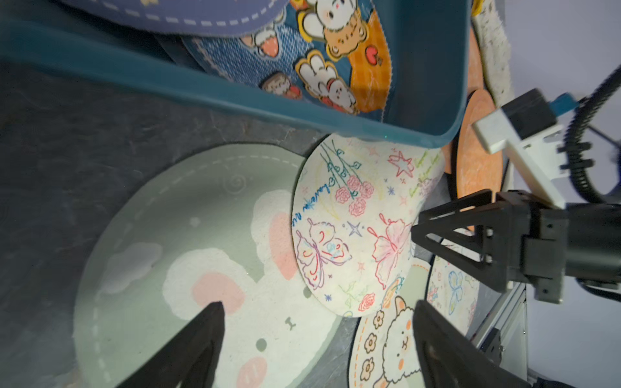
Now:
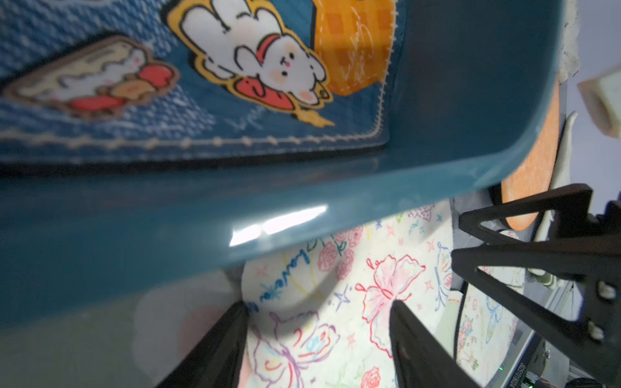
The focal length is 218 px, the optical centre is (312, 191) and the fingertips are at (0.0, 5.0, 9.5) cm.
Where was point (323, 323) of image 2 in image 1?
[338, 237]
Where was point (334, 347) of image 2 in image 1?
[347, 262]
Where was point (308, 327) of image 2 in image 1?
[328, 233]
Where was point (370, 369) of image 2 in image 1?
[370, 293]
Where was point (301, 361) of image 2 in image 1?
[323, 256]
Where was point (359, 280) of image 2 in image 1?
[371, 225]
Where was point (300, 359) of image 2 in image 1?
[323, 254]
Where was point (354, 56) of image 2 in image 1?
[369, 93]
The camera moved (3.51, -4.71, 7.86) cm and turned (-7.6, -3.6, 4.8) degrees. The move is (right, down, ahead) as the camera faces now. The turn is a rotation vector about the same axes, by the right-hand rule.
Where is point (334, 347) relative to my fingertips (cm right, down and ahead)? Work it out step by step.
In image 1: (347, 262)
Lens distortion: small
Corrected for the turn = (347, 262) rotated by (7.6, 3.6, -4.8) degrees = (364, 228)
Shift in y = 228 - 347 = -119 px
Pixels from centre = 228 - 191 = 37 px
Depth = (focal length * move down - pixels from centre * move ahead) / shift = (218 * (-4.71) - 37 * 7.86) / (-119) = (-1026.78 - 290.82) / (-119) = -1317.6 / (-119) = 11.1 cm
Right of the camera: about 1.1 cm
Down from the camera: about 7.5 cm
Offset = (right, down, depth) - fingertips = (1.1, 7.5, 11.1) - (0.0, 5.0, 9.5) = (1.1, 2.5, 1.6) cm
Would the fingertips close on that exact spot? no
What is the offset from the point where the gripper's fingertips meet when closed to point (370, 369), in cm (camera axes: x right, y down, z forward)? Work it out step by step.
In image 1: (370, 293)
Lens distortion: small
Corrected for the turn = (370, 293) rotated by (7.6, 3.6, -4.8) degrees = (389, 256)
Shift in y = 256 - 369 = -113 px
Pixels from centre = 256 - 191 = 65 px
Depth = (focal length * move down - pixels from centre * move ahead) / shift = (218 * (-4.71) - 65 * 7.86) / (-113) = (-1026.78 - 510.9) / (-113) = -1537.68 / (-113) = 13.6 cm
Right of the camera: about 3.6 cm
Down from the camera: about 10.4 cm
Offset = (right, down, depth) - fingertips = (3.6, 10.4, 13.6) - (0.0, 5.0, 9.5) = (3.6, 5.4, 4.1) cm
Would the fingertips close on that exact spot? no
